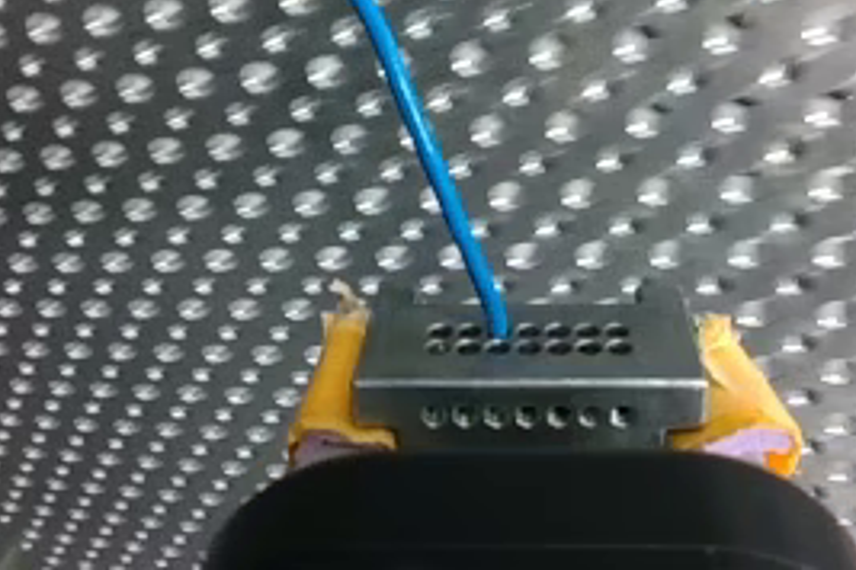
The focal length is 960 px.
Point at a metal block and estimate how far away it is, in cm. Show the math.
Location: (588, 382)
Endpoints: (360, 366), (700, 366)
Apparent span = 700 - 360 = 340 px
True span ≈ 4.0 cm
Distance = focal length × true span / apparent span = 960 × 4.0 / 340 = 11.3 cm
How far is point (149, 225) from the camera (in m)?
0.298
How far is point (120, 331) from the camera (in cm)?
33.5
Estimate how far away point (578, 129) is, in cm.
23.3
